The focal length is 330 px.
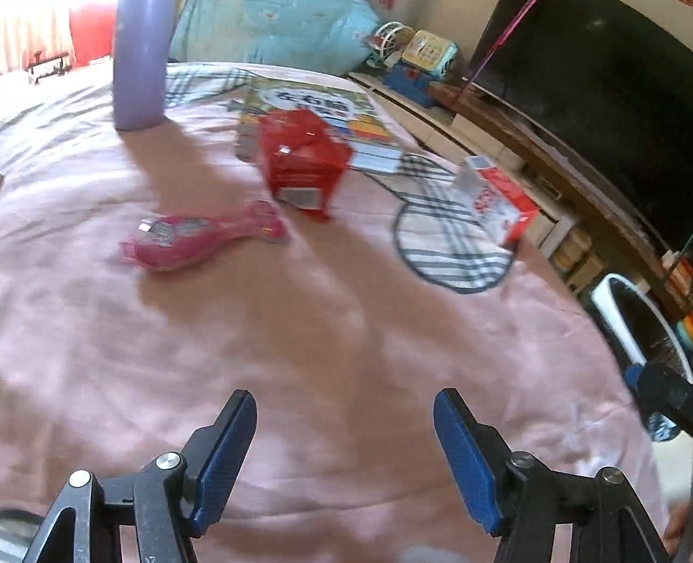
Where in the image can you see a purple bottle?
(143, 42)

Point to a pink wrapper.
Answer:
(200, 239)

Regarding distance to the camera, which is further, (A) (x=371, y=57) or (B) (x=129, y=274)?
(A) (x=371, y=57)

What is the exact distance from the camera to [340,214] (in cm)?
25.5

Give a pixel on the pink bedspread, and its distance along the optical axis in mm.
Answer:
[286,344], 169 mm

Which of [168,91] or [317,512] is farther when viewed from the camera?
[168,91]

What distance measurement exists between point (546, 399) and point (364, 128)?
1.001ft

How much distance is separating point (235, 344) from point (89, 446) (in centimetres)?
9.3

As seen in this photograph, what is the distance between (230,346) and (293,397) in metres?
0.041

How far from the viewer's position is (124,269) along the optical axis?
0.168 meters

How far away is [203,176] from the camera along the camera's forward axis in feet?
0.797

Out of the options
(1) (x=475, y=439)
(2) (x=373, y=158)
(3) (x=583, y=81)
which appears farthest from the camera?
(3) (x=583, y=81)

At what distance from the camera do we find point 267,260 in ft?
0.667

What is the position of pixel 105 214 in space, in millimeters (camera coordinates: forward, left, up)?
(190, 172, 52)

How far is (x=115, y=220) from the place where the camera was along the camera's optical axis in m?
0.189

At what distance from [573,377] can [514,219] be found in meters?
0.148

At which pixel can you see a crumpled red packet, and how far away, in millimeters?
(303,155), 212 millimeters

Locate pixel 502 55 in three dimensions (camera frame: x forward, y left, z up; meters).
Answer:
(1.032, -0.635, 0.949)

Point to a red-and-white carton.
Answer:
[496,198]

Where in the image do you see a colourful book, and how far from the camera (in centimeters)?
[313,101], 35.0 centimeters

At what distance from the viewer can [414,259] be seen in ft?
0.805

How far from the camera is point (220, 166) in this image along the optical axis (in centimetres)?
25.7

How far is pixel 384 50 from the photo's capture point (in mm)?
1326
